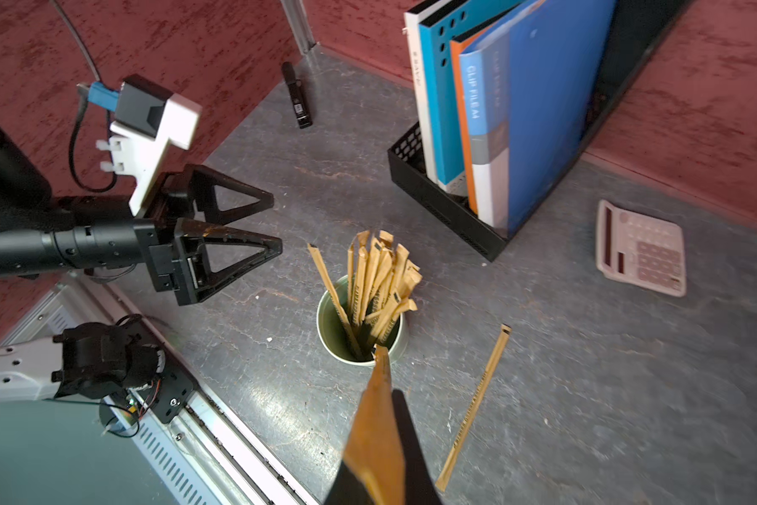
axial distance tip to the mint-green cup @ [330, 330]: 22.3 cm
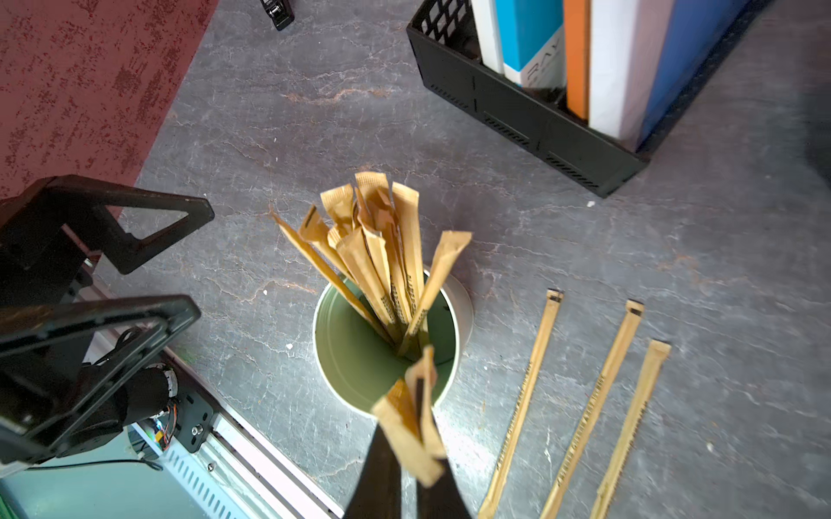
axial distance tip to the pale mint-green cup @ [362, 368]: 11.4 cm
